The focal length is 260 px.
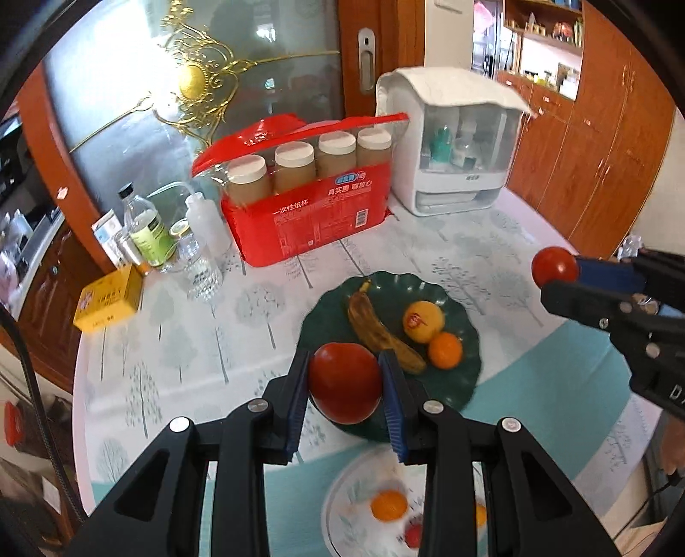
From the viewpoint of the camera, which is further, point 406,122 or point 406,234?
point 406,234

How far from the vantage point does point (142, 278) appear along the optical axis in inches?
17.85

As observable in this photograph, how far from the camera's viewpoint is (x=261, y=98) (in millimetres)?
404

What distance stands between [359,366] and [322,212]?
0.34 meters

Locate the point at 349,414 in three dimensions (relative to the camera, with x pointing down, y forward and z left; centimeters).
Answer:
(5.3, 10.5, -0.4)

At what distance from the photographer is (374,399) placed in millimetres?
107

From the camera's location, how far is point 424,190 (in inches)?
17.61

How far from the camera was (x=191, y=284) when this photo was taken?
39.4 centimetres

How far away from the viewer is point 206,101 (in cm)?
35.5

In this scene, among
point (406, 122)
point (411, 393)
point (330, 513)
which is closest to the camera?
point (411, 393)

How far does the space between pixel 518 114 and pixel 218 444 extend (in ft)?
2.02

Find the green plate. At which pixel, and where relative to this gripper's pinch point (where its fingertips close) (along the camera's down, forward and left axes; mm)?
[466, 342], offset (36, 193, -170)

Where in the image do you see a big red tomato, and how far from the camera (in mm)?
(344, 382), 102 mm

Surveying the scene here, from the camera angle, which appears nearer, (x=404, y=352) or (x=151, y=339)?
(x=404, y=352)

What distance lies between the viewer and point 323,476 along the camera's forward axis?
25.1cm

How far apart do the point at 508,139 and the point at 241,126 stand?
54.5cm

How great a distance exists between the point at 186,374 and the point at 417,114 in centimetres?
53.9

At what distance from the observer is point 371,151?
1.189 ft

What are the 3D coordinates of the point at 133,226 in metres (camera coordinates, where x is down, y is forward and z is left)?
(-0.122, 0.373, 0.393)
